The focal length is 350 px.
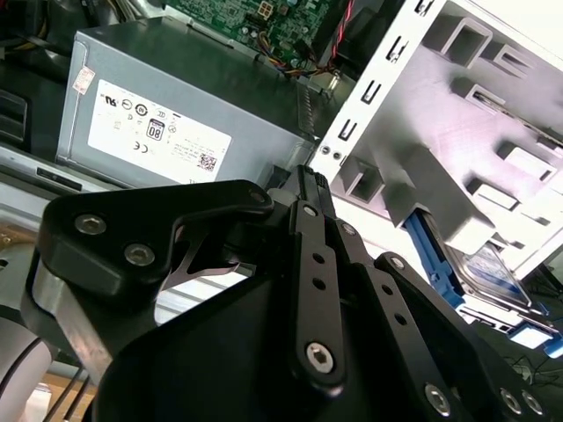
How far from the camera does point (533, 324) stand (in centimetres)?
28.1

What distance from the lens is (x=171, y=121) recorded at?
0.198 metres

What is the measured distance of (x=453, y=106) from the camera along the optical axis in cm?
33.8

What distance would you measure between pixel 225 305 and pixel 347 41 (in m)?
0.153

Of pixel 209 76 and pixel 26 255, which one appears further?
pixel 26 255

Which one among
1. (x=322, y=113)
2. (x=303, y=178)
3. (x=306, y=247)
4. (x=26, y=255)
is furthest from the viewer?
(x=26, y=255)

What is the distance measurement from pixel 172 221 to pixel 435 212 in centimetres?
25.2

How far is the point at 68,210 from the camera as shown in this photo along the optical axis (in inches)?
2.96

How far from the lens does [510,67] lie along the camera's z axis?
294 millimetres

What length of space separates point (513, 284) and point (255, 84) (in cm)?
28.8

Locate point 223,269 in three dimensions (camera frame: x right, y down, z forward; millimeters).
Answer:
(-19, 20, 116)

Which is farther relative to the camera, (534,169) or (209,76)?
(534,169)

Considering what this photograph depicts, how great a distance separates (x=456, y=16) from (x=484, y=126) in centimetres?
11.9

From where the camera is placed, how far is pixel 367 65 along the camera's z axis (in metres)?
0.165

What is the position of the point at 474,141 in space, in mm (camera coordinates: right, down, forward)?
(199, -70, 355)

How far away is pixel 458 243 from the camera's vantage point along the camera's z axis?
0.253m

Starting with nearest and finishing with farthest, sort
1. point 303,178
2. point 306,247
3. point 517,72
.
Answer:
point 306,247 < point 303,178 < point 517,72

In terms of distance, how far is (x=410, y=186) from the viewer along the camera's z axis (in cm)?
37.8

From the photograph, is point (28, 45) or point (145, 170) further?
point (28, 45)

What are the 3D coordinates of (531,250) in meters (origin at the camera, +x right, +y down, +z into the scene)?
(0.318, 0.052, 0.436)

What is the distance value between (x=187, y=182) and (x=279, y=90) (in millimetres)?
108

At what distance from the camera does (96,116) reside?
0.197 metres

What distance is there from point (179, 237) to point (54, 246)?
29 mm
